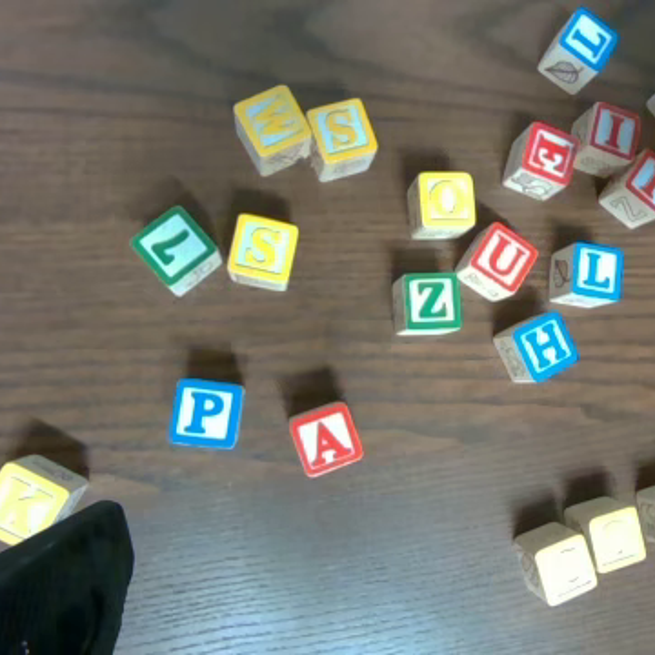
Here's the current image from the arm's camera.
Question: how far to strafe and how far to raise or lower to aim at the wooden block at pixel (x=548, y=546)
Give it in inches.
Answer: right: 2.9 and down: 6.7

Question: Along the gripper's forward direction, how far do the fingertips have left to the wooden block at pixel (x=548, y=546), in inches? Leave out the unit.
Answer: 6.3

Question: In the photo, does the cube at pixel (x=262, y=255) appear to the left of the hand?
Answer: yes

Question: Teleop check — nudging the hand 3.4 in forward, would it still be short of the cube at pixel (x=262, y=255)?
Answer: yes

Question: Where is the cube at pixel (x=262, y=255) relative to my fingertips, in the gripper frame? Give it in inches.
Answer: left: 2.9, down: 1.0 and forward: 8.2

